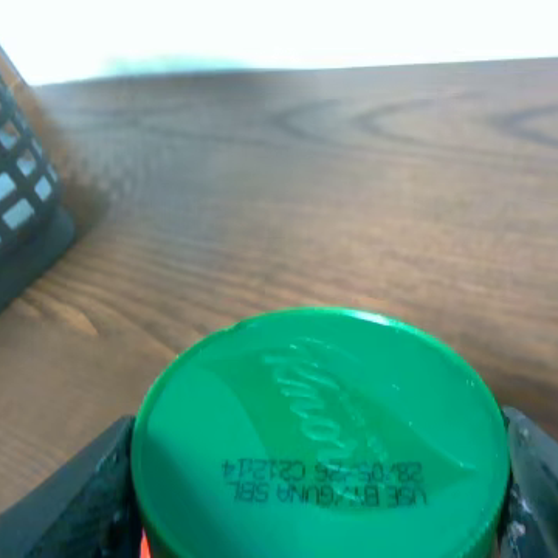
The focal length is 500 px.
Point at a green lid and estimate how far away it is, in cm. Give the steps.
Position in the image: (320, 442)
Opposite edges: (135, 433), (504, 433)
Size in the image = 504 - 135 = 369 px
Actual size ~ 6.1 cm
Depth = focal length * actual size / size in the image = 500 * 6.1 / 369 = 8.3 cm
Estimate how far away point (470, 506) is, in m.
0.074
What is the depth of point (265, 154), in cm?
42.7
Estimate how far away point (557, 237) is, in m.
0.279
